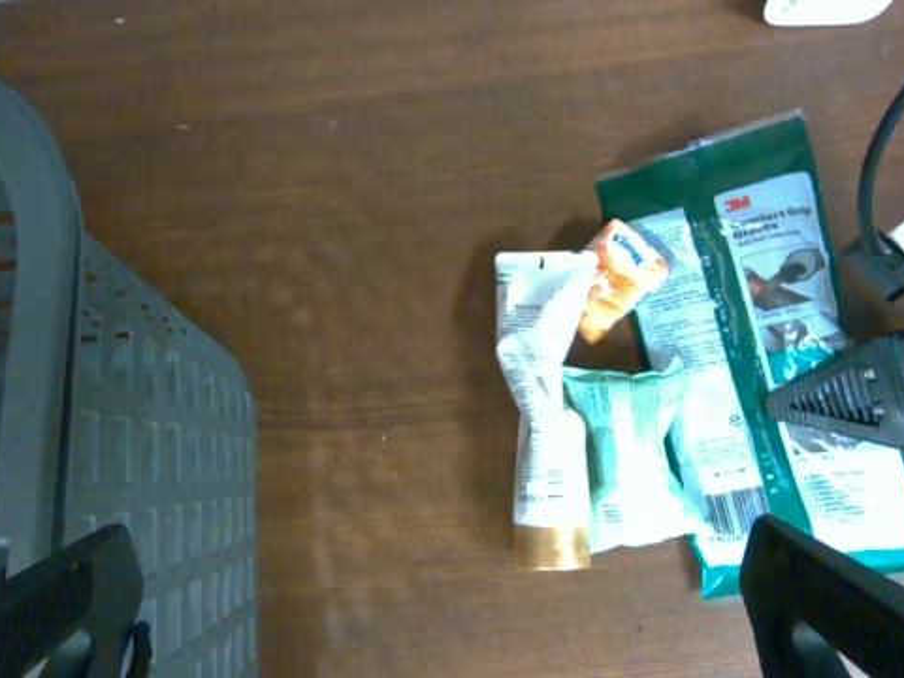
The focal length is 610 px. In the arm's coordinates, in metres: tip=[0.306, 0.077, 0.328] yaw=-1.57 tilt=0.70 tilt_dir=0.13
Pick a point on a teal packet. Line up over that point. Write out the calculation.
Teal packet: at (624, 403)
Going straight down, the gripper lands at: (491, 503)
Offset right in the picture ≈ 0.084 m
Offset up in the picture ≈ 0.063 m
Picture right, in the arm's axes = (cos(yaw), sin(yaw)) = (cos(-1.57), sin(-1.57)) = (0.001, -1.000)
Picture up, in the arm's axes = (-sin(yaw), cos(yaw)) = (1.000, 0.001)
Move = offset right · picture right + offset up · picture up = 0.084 · (0.001, -1.000) + 0.063 · (1.000, 0.001) = (0.063, -0.084) m
Target = tip + move = (0.306, 0.077) + (0.063, -0.084) = (0.369, -0.007) m
Length of the move = √(0.063² + (-0.084)²) = 0.105 m
Already lined up (within 0.02 m)? 0.105 ≥ 0.02, so no
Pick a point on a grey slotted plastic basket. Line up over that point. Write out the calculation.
Grey slotted plastic basket: at (48, 415)
Going straight down, the gripper lands at: (491, 503)
Offset right in the picture ≈ -0.113 m
Offset up in the picture ≈ 0.028 m
Picture right, in the arm's axes = (cos(yaw), sin(yaw)) = (cos(-1.57), sin(-1.57)) = (0.001, -1.000)
Picture up, in the arm's axes = (-sin(yaw), cos(yaw)) = (1.000, 0.001)
Move = offset right · picture right + offset up · picture up = -0.113 · (0.001, -1.000) + 0.028 · (1.000, 0.001) = (0.028, 0.113) m
Target = tip + move = (0.306, 0.077) + (0.028, 0.113) = (0.334, 0.190) m
Length of the move = √(0.028² + 0.113²) = 0.116 m
Already lined up (within 0.02 m)? 0.116 ≥ 0.02, so no
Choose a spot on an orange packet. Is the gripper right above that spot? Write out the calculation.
Orange packet: at (633, 266)
Going straight down, the gripper lands at: (491, 503)
Offset right in the picture ≈ 0.099 m
Offset up in the picture ≈ 0.160 m
Picture right, in the arm's axes = (cos(yaw), sin(yaw)) = (cos(-1.57), sin(-1.57)) = (0.001, -1.000)
Picture up, in the arm's axes = (-sin(yaw), cos(yaw)) = (1.000, 0.001)
Move = offset right · picture right + offset up · picture up = 0.099 · (0.001, -1.000) + 0.160 · (1.000, 0.001) = (0.160, -0.099) m
Target = tip + move = (0.306, 0.077) + (0.160, -0.099) = (0.466, -0.022) m
Length of the move = √(0.160² + (-0.099)²) = 0.188 m
Lined up (within 0.02 m)? 0.188 ≥ 0.02, so no
